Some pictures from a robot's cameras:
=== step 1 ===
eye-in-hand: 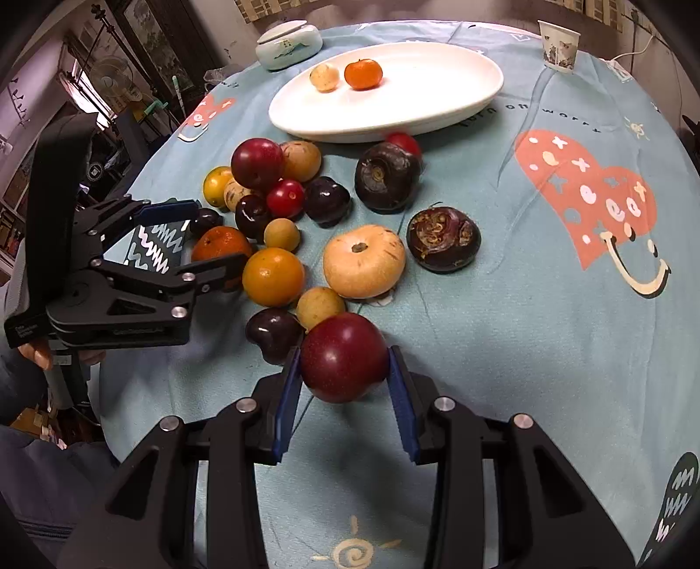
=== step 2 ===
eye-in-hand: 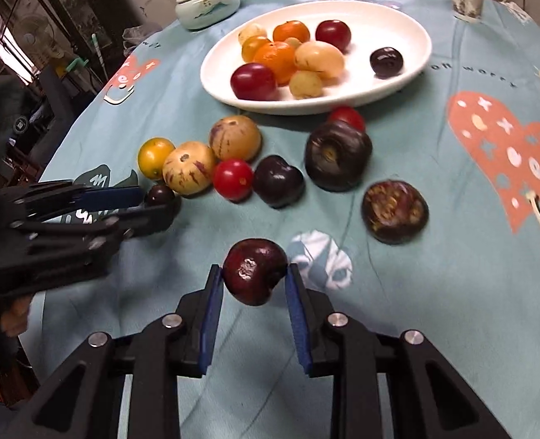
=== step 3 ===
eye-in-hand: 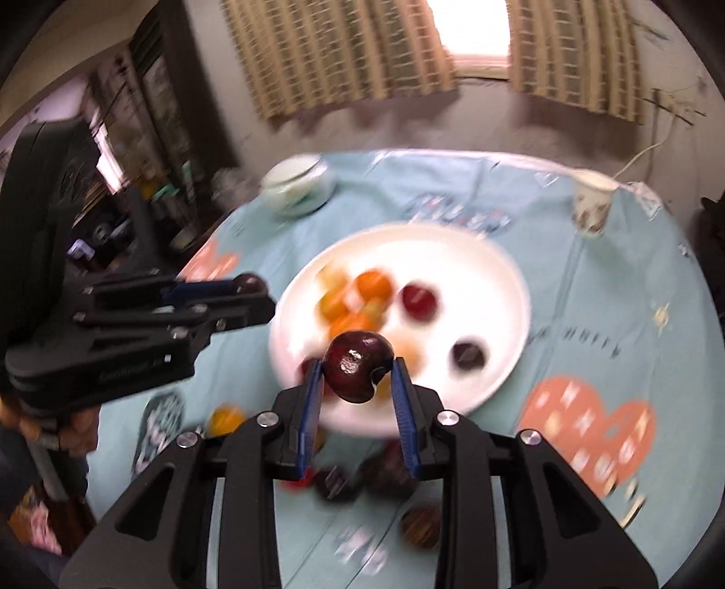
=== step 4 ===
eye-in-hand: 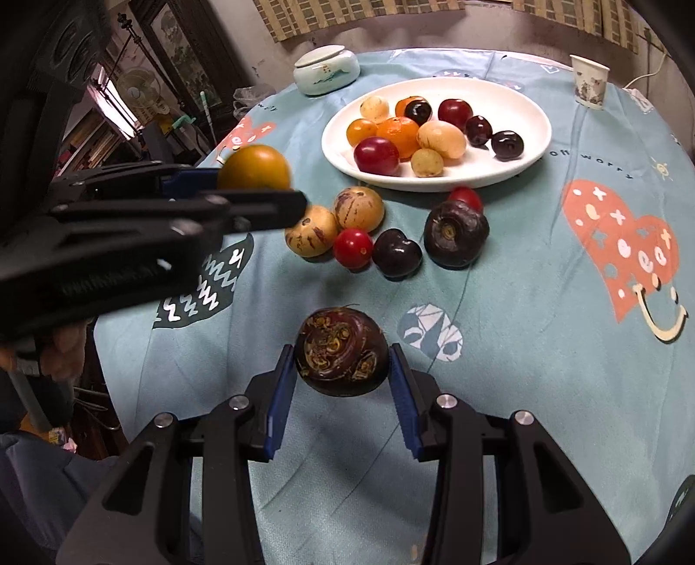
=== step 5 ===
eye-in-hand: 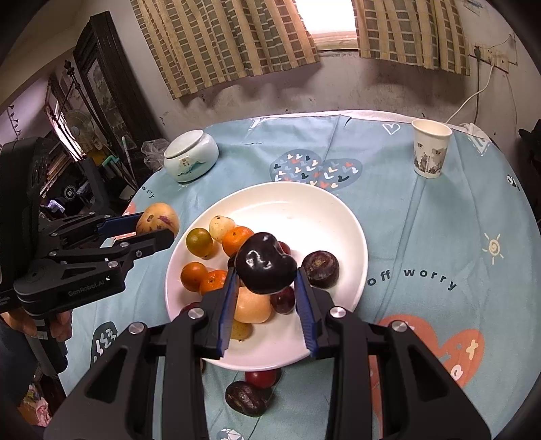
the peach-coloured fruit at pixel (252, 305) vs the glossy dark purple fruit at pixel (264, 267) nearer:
the glossy dark purple fruit
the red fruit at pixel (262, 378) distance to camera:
6 in
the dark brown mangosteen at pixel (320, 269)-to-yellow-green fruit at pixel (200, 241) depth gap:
3 in
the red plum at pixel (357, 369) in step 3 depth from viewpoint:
5 in
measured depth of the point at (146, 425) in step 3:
10 in
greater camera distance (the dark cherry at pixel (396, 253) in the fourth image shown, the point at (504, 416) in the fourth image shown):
the dark cherry at pixel (396, 253) in the fourth image shown
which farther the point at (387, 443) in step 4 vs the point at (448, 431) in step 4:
the point at (387, 443) in step 4
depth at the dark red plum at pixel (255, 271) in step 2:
5 in
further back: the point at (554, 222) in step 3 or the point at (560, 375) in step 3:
the point at (554, 222) in step 3
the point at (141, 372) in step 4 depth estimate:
8 in
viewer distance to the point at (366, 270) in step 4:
8 in
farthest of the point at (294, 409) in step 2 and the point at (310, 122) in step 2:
the point at (310, 122) in step 2
